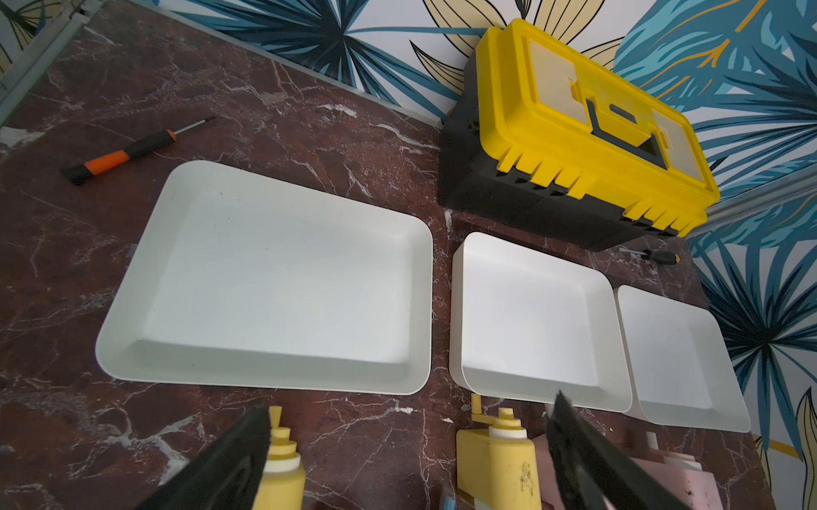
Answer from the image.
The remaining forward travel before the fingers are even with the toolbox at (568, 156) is 10.0 in.
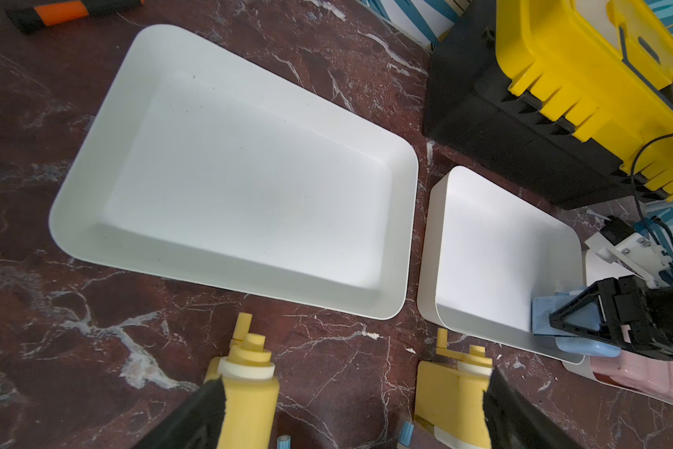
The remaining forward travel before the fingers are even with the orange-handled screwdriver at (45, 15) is 7.8 in.
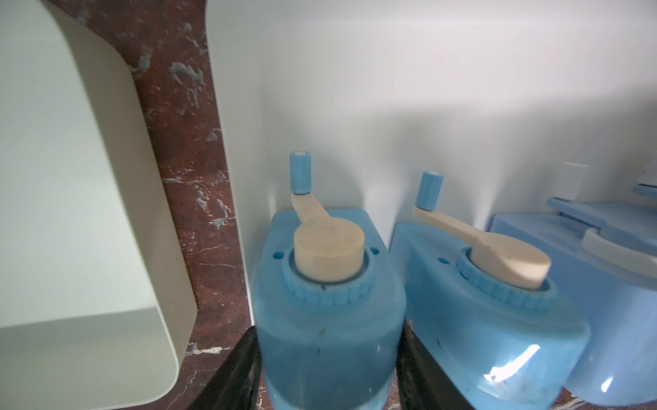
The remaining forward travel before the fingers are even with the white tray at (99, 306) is 1.7 in.
